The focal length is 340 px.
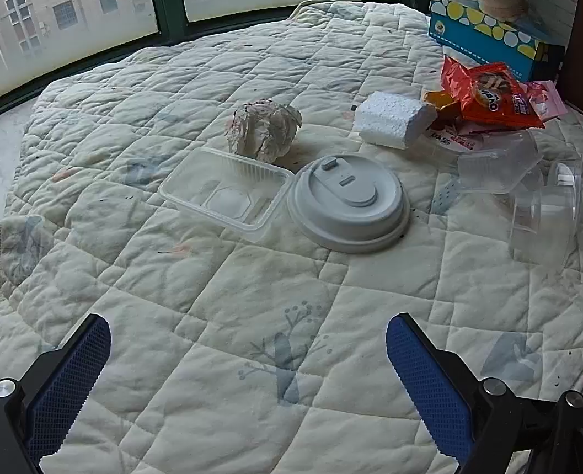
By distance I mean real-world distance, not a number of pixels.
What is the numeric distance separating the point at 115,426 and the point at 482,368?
21.1cm

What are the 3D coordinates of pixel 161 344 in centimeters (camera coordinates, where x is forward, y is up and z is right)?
(18.1, -6.4, -7.4)

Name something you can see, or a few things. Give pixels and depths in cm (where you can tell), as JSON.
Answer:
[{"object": "grey cup lid", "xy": [348, 202], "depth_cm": 23.1}, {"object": "clear plastic tray", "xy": [227, 191]}, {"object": "crumpled paper wad", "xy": [263, 125], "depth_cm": 25.2}]

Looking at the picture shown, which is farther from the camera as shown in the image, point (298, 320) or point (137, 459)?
point (298, 320)

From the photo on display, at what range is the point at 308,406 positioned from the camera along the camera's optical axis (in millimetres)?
162

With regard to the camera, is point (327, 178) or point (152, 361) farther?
point (327, 178)

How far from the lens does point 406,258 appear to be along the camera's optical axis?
0.222 meters

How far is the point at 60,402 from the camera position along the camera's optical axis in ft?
0.217

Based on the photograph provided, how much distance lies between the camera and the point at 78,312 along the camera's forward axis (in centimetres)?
19.1

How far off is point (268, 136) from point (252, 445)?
20.8 centimetres

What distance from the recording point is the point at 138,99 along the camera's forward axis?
0.369 m

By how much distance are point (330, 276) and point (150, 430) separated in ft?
0.462

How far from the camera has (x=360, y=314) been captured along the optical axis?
19.7 cm

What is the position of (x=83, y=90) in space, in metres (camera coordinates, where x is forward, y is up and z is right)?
(0.402, 0.219, -0.305)

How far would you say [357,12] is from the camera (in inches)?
22.17

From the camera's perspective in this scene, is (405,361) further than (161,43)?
No

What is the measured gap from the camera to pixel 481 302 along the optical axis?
0.646 feet

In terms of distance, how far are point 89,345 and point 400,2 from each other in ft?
3.083
